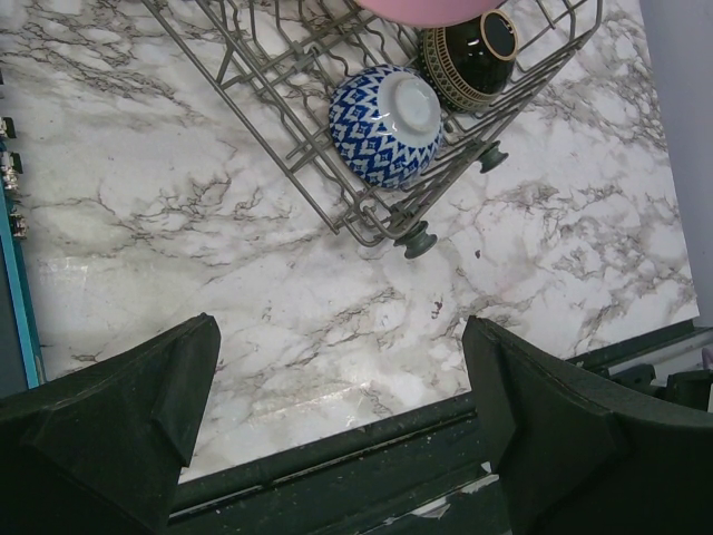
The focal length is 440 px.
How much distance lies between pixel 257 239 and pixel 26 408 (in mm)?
296

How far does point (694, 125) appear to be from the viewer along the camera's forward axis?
0.688 metres

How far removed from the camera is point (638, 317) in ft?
2.009

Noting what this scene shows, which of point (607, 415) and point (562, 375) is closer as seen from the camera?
point (607, 415)

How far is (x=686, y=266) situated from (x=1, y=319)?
33.64 inches

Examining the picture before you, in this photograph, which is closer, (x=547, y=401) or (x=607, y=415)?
(x=607, y=415)

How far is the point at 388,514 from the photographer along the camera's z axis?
390 mm

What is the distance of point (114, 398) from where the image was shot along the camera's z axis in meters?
0.089

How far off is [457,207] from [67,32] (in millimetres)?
369

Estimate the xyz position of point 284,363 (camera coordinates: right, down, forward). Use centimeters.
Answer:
(-6.2, 7.5, 36.1)

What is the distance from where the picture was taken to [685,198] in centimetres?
70.4

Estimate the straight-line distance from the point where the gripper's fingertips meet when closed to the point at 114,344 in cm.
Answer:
23.0

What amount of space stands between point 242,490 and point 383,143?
306mm

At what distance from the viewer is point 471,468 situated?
0.441 meters

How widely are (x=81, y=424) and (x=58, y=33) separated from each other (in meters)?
0.347

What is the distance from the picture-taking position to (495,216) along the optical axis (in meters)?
0.497

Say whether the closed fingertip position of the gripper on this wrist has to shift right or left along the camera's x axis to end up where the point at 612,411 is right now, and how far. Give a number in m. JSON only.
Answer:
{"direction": "right", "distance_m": 0.047}

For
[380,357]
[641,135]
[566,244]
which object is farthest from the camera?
[641,135]

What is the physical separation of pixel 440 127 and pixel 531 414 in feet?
1.151

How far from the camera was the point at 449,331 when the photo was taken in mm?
447

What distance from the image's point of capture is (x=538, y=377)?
0.093 meters

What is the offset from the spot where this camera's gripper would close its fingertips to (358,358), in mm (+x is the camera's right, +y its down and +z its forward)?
(5, 58, 244)

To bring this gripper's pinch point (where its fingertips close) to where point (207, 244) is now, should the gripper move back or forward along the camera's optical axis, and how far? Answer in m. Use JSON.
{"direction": "forward", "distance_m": 0.194}

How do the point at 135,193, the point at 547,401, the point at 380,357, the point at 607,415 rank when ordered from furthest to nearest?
1. the point at 380,357
2. the point at 135,193
3. the point at 547,401
4. the point at 607,415

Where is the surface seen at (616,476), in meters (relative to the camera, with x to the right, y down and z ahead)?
(0.039, 0.031, 0.065)

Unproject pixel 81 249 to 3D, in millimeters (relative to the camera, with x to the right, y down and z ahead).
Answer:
(-194, -17, 301)
